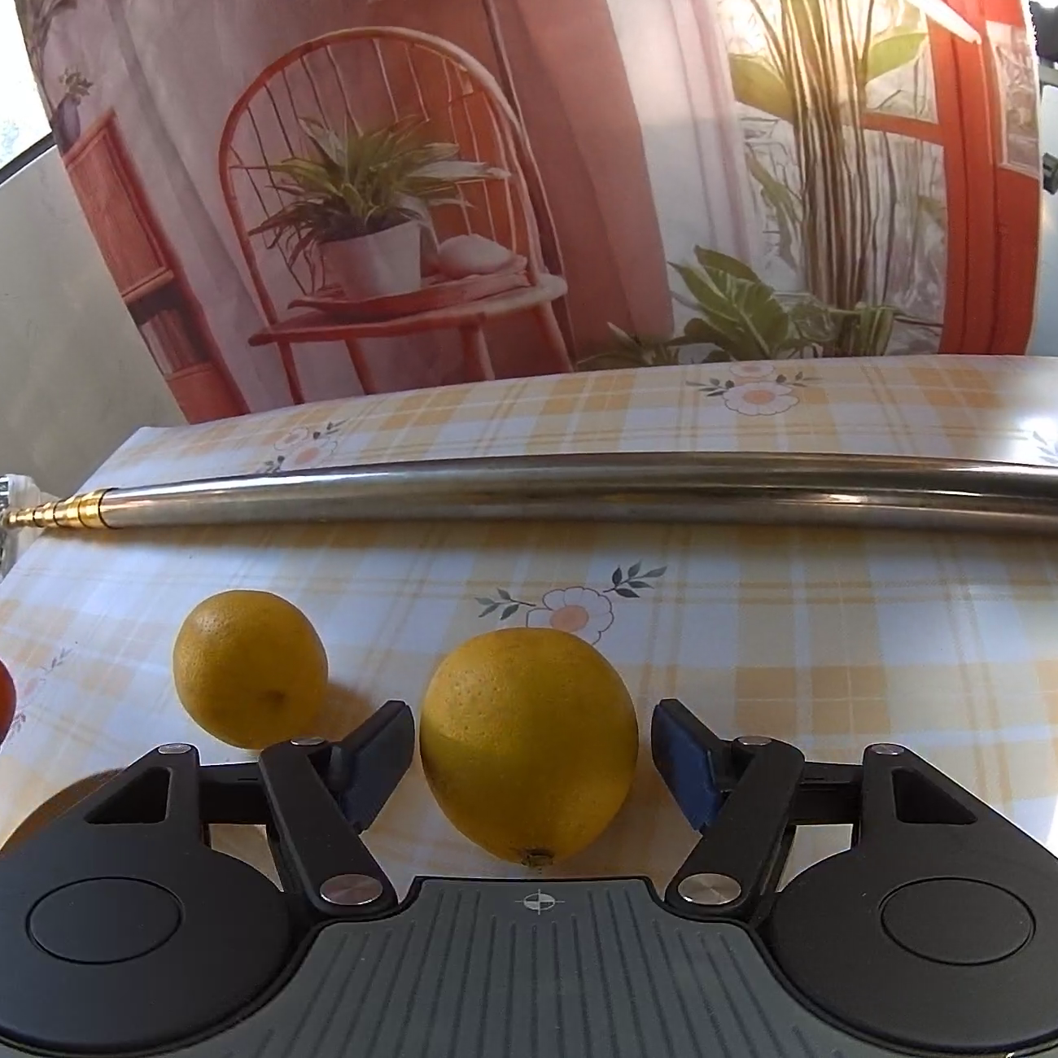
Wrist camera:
The Euclidean distance from the lemon at pixel (530, 743) to the checked desk at pixel (845, 636) measures 12.0 cm.
The estimated width of the lemon at pixel (530, 743) is 4.8 cm.
